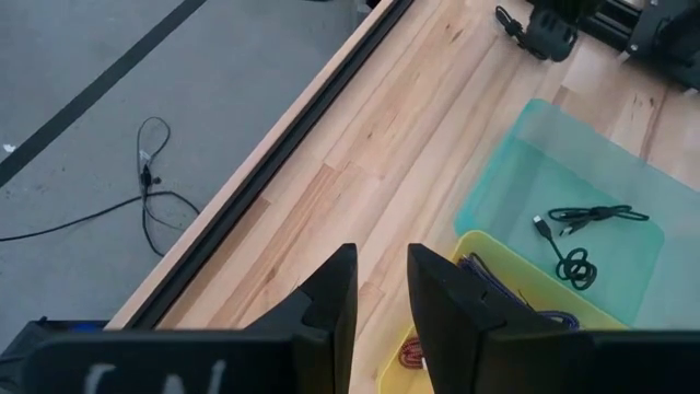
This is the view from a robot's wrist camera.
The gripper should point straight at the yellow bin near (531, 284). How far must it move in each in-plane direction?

175mm right; 152mm down

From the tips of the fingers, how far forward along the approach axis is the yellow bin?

About 221mm

